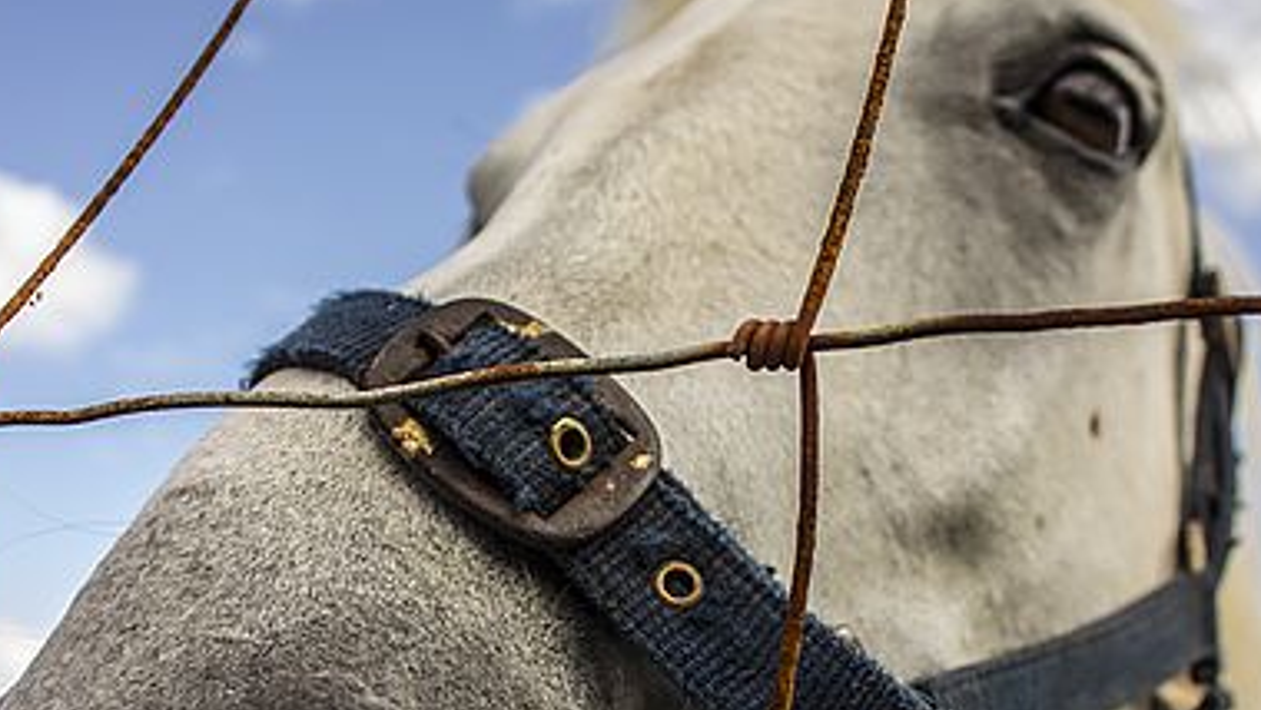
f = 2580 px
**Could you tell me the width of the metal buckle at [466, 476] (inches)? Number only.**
1.7

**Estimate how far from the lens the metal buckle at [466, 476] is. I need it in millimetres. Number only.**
540

